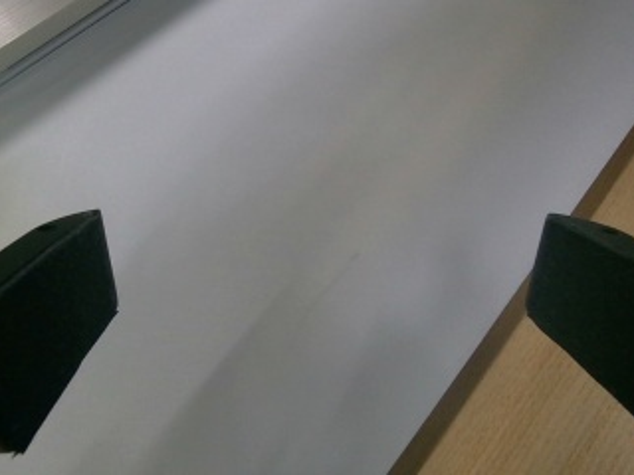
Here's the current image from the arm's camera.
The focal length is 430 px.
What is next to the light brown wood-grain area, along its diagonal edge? The smooth grey surface
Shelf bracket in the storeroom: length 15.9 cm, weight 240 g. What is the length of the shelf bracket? 15.9 cm
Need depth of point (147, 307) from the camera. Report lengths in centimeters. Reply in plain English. Around 14.0 cm.
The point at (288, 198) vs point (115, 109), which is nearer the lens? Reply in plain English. The point at (288, 198) is in front.
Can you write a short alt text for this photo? A plain, pale grey surface runs diagonally between a gripper's fingers, with a wood-grain area in one corner.
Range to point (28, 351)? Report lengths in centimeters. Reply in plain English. Approximately 6.4 cm.
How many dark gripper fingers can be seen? There are two dark gripper fingers in view.
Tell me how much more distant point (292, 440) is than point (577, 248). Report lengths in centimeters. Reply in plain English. My estimate is 3.8 cm.
